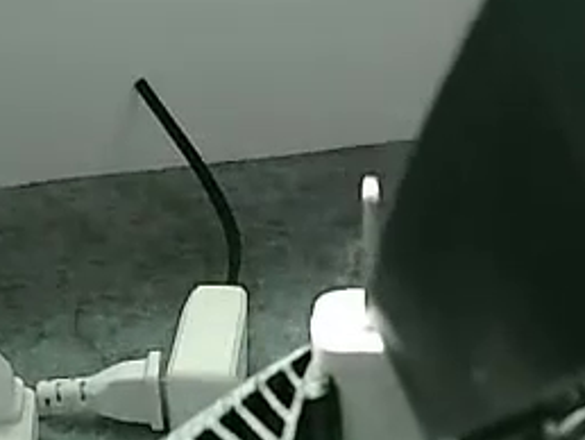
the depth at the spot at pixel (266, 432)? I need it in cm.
11.1 cm or so.

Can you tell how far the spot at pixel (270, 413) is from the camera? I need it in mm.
116 mm, roughly.

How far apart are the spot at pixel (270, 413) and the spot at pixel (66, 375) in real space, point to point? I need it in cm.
Looks like 27.3 cm.

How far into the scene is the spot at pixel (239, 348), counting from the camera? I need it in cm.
Around 35.3 cm.

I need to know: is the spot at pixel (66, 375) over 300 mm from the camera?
Yes.

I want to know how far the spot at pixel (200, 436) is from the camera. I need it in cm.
Looks like 11.0 cm.

